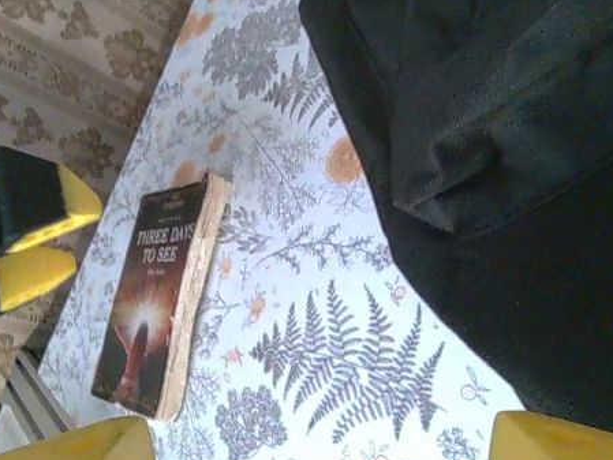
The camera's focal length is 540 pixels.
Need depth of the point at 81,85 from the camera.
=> Its depth is about 67.0 cm.
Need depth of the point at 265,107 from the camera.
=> Its depth is about 48.5 cm.
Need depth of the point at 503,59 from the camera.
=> Its depth is about 17.0 cm.
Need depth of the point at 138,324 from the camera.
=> Its depth is about 49.1 cm.
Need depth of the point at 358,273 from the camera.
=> Its depth is about 35.4 cm.
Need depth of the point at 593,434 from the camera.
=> Its depth is about 7.8 cm.
